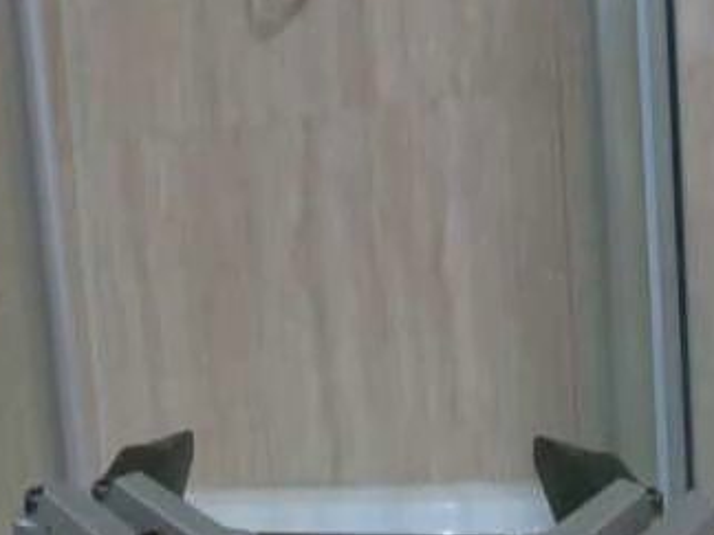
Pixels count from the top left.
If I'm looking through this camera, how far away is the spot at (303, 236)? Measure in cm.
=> 107.1 cm.
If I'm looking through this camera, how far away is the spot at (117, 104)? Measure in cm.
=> 109.6 cm.
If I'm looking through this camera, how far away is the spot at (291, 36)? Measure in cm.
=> 105.9 cm.
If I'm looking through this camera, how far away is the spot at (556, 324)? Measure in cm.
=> 102.9 cm.
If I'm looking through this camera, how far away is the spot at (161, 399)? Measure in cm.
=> 111.3 cm.
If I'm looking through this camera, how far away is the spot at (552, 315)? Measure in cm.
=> 102.9 cm.
